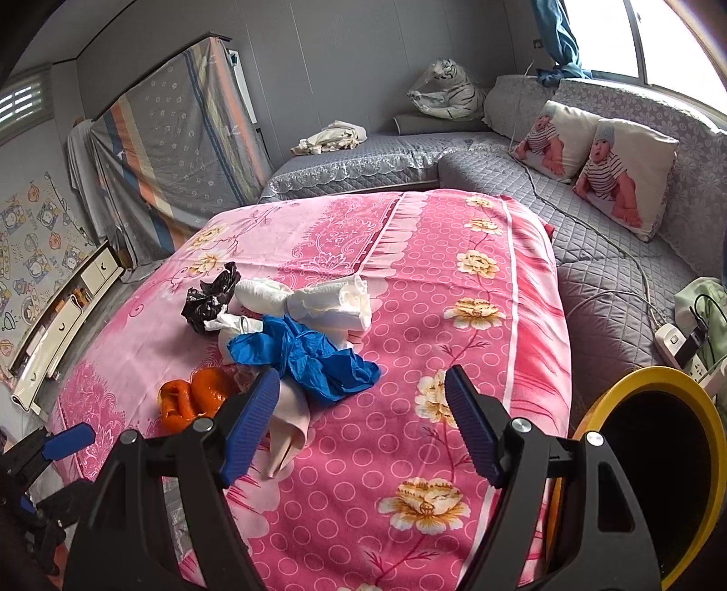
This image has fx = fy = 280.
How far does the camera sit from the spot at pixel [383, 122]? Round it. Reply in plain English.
Somewhere near 198 cm.
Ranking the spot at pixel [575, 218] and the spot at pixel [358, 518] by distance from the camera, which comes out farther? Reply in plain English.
I think the spot at pixel [575, 218].
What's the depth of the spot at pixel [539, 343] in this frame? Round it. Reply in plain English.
I'd say 23 cm.
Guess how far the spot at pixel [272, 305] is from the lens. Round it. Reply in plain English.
Around 28 cm.
